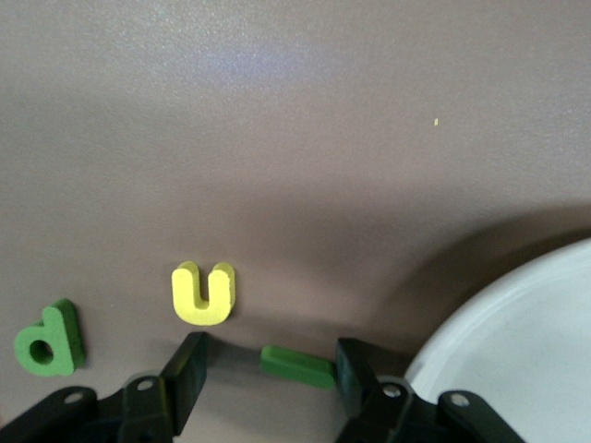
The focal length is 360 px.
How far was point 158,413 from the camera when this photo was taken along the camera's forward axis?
100 mm

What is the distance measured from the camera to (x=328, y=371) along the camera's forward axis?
0.494 ft

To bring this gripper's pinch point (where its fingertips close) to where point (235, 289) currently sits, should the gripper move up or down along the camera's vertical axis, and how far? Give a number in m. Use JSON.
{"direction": "up", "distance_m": 0.031}

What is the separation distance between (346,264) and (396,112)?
0.204ft

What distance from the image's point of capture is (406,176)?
137mm

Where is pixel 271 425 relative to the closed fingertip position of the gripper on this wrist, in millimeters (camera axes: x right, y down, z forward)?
(-1, 36, 3)

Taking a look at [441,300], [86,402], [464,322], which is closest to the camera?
[86,402]

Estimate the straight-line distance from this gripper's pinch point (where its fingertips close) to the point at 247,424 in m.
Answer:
0.038

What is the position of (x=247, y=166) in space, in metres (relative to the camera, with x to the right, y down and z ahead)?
(-0.020, -0.022, 0.140)

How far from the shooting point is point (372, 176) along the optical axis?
0.453ft

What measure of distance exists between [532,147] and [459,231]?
4.0cm

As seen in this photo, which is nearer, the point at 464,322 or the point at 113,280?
the point at 464,322

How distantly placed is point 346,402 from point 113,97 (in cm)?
14.4

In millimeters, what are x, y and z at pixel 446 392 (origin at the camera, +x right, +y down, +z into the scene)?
(45, 51, 107)

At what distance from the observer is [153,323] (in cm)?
15.8

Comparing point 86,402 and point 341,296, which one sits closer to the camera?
point 86,402

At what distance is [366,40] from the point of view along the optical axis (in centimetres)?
12.7

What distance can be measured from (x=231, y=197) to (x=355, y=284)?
0.062m

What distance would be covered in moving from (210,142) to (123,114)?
0.035 metres

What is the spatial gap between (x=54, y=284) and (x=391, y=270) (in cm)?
14.6

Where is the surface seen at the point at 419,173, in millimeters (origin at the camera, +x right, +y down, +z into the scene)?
(47, -19, 137)

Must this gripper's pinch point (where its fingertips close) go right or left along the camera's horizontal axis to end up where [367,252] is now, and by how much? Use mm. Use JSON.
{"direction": "right", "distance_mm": 39}

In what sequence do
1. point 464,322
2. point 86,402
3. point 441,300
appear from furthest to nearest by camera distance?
point 441,300, point 464,322, point 86,402

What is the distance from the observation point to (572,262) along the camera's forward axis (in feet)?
0.408

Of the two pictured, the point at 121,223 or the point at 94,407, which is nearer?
the point at 94,407

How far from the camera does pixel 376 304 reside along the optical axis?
150mm

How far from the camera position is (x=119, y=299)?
0.512ft
